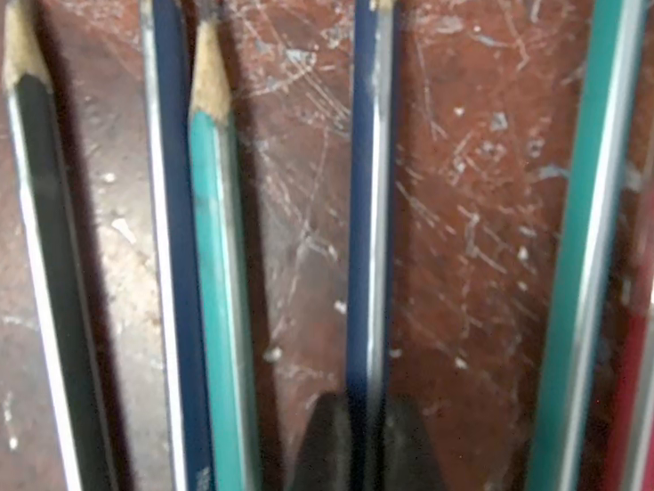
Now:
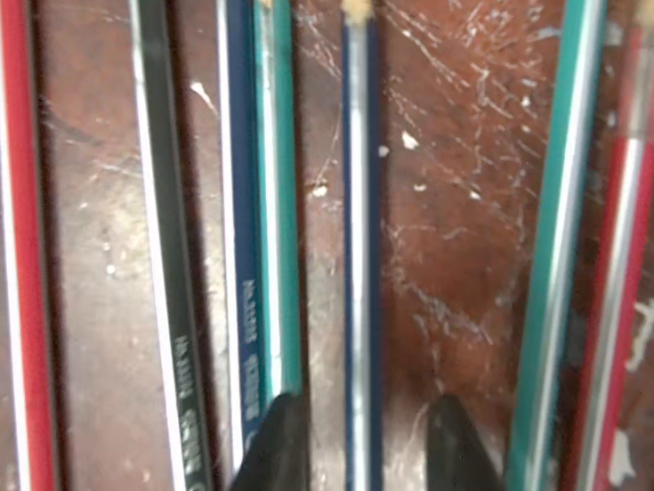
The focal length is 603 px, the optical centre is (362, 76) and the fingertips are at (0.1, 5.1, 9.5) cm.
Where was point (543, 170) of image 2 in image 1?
[545, 339]
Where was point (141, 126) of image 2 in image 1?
[36, 275]
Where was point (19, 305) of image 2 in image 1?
out of view
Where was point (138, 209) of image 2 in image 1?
[43, 375]
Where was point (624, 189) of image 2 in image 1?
[644, 376]
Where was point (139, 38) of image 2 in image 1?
[26, 170]
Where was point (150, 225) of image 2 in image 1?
[59, 403]
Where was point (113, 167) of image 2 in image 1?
[14, 319]
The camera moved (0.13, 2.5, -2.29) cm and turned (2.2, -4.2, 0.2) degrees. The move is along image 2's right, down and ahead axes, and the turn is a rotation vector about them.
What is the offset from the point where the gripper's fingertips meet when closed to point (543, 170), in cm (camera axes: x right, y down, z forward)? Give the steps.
Match in image 1: (545, 339)
Lens distortion: small
Without the rotation = (545, 339) rotated by (-2.2, 4.2, -0.2) degrees = (599, 374)
Shift in y = 374 - 170 = 204 px
Pixels from centre = 374 - 76 = 298 px
Depth = (focal length * move down - pixels from centre * move ahead) / shift = (603 * 2.5 - 298 * (-2.29)) / 204 = (1507.5 - (-682.42)) / 204 = 2189.92 / 204 = 10.7 cm
Right of the camera = (x - centre x) * depth / focal length = (543 - 362) * 10.7 / 603 = 3.2 cm
Down from the camera = (y - centre y) * depth / focal length = (170 - 76) * 10.7 / 603 = 1.7 cm
From the fingertips = (right, down, depth) - fingertips = (3.2, 1.7, 10.7) - (0.1, 5.1, 9.5) = (3.1, -3.4, 1.2) cm
Between the fingers? no
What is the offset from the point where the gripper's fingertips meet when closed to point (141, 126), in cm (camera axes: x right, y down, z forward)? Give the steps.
Match in image 1: (36, 275)
Lens distortion: small
Without the rotation = (36, 275) rotated by (-2.2, 4.2, -0.2) degrees = (88, 294)
Shift in y = 294 - 126 = 168 px
Pixels from centre = 294 - 76 = 218 px
Depth = (focal length * move down - pixels from centre * move ahead) / shift = (603 * 2.5 - 218 * (-2.29)) / 168 = (1507.5 - (-499.22)) / 168 = 2006.72 / 168 = 11.9 cm
Right of the camera = (x - centre x) * depth / focal length = (141 - 362) * 11.9 / 603 = -4.4 cm
Down from the camera = (y - centre y) * depth / focal length = (126 - 76) * 11.9 / 603 = 1.0 cm
From the fingertips = (right, down, depth) - fingertips = (-4.4, 1.0, 11.9) - (0.1, 5.1, 9.5) = (-4.5, -4.1, 2.4) cm
Between the fingers? no
